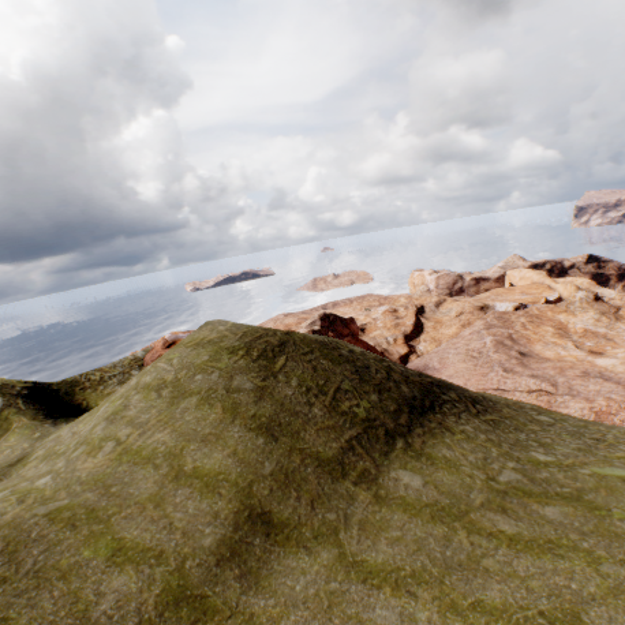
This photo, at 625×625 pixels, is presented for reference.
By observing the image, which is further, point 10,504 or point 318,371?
point 318,371

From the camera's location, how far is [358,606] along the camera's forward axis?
34.3 feet

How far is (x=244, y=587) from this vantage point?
445 inches

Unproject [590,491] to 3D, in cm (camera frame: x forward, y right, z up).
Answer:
(1502, 959, -626)

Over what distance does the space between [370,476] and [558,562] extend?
5879mm

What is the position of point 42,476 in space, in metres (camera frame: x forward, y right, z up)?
(16.37, -10.15, -6.26)

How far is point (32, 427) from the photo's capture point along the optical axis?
28.0 metres

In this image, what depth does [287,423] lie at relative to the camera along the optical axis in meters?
16.8

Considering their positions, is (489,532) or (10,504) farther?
(10,504)

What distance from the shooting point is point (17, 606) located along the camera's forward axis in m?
10.2

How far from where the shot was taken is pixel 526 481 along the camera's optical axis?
16.0 metres

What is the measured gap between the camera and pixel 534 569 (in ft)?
37.0

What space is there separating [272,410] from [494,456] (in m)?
9.21

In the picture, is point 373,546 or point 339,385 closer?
point 373,546

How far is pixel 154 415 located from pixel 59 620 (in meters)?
8.45

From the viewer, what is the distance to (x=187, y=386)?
1875 cm

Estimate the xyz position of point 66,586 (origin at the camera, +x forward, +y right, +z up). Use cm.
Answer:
(1078, -612, -684)

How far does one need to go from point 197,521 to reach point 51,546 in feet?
12.8

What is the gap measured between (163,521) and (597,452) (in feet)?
59.8

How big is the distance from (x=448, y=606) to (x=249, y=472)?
23.0ft

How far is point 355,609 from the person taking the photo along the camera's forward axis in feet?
34.1

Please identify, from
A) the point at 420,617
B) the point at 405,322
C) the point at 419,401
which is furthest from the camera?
the point at 405,322

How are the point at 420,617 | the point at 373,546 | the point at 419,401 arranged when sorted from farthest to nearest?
the point at 419,401 → the point at 373,546 → the point at 420,617
